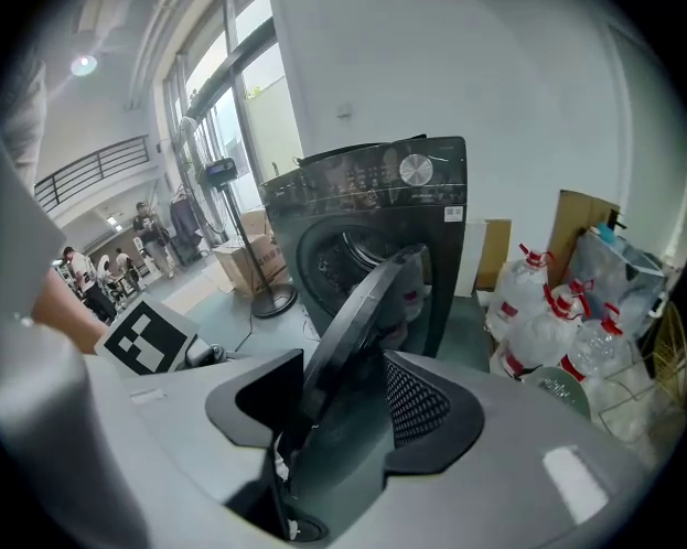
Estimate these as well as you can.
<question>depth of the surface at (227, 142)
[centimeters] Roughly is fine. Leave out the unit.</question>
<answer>158</answer>
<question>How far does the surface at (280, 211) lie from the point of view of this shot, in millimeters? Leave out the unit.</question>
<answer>498</answer>
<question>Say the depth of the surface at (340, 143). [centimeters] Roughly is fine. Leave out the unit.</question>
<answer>92</answer>
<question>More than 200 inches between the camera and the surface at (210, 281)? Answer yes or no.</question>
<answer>No.</answer>
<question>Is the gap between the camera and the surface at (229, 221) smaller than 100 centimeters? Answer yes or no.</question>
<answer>No.</answer>
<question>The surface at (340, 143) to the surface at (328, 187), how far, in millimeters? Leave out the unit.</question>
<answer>838</answer>
